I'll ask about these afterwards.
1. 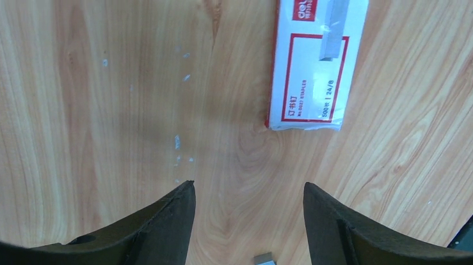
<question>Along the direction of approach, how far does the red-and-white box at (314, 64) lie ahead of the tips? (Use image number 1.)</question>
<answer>around 3.4 cm</answer>
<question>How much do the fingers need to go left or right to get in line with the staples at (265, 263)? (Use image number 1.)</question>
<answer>right: 1.2 cm</answer>
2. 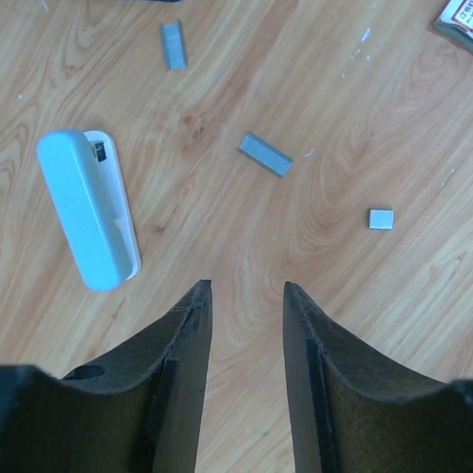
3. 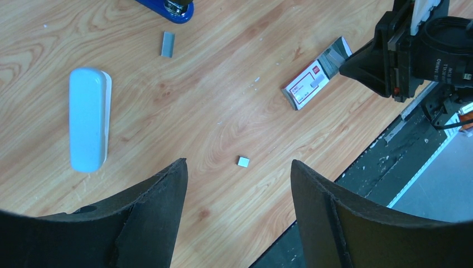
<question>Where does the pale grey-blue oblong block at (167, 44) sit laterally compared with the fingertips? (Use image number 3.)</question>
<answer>left: 8.6 cm</answer>
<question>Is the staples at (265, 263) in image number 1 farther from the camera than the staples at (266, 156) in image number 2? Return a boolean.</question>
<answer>false</answer>
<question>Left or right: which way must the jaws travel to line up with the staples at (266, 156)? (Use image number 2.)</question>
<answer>right</answer>
